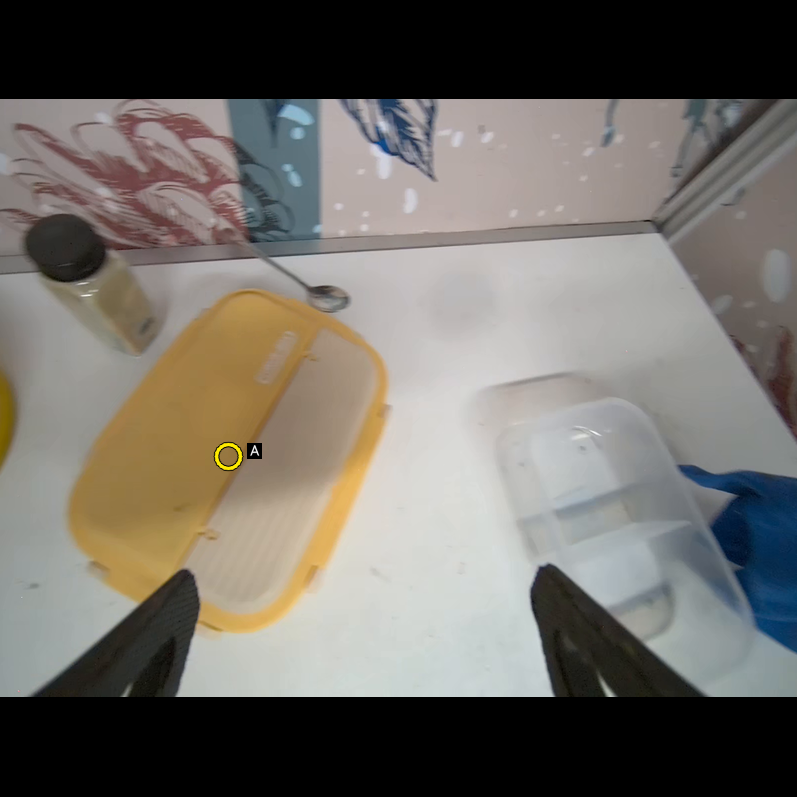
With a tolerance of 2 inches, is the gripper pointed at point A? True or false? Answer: False.
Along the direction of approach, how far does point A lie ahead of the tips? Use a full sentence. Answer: Along the tool axis, point A sits beyond the tool tip by 4.1 inches.
